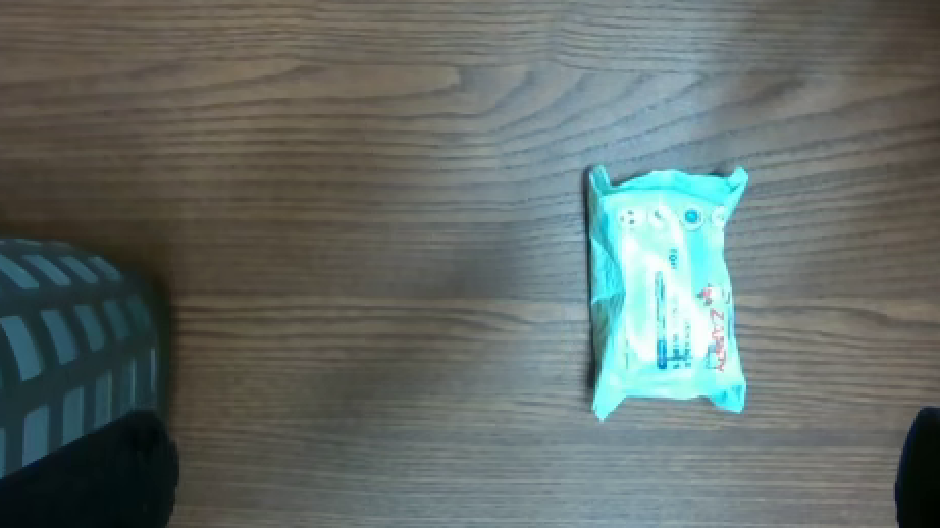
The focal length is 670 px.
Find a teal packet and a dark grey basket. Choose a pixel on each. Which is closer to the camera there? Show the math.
Teal packet: pixel (661, 282), depth: about 33.3 cm
Dark grey basket: pixel (3, 333), depth: about 19.6 cm
Compare the depths: 19.6 < 33.3
Answer: dark grey basket
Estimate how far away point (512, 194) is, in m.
0.353
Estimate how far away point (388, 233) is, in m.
0.352
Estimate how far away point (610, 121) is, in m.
0.354
